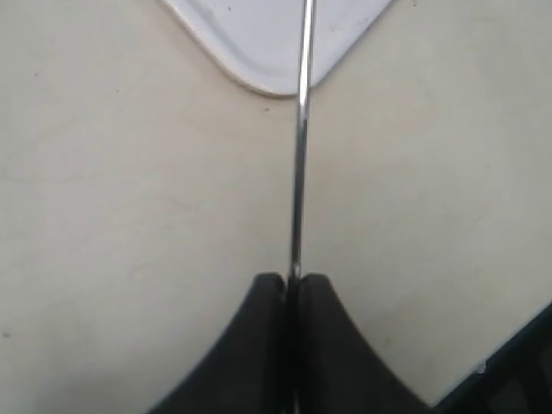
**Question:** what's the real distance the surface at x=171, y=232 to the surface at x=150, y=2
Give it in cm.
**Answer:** Roughly 8.3 centimetres

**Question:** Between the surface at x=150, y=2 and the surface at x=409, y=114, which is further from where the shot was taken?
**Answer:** The surface at x=409, y=114

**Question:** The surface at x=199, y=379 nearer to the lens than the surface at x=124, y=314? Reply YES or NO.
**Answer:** YES

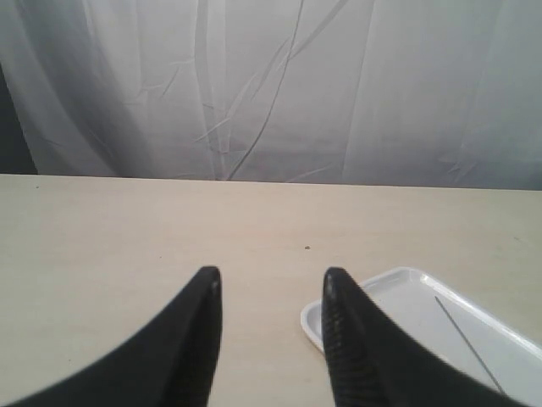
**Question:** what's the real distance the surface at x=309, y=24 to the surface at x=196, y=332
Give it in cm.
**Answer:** Roughly 58.9 centimetres

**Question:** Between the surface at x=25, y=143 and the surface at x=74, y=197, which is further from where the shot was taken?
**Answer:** The surface at x=25, y=143

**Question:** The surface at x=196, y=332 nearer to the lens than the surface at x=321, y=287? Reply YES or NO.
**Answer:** YES

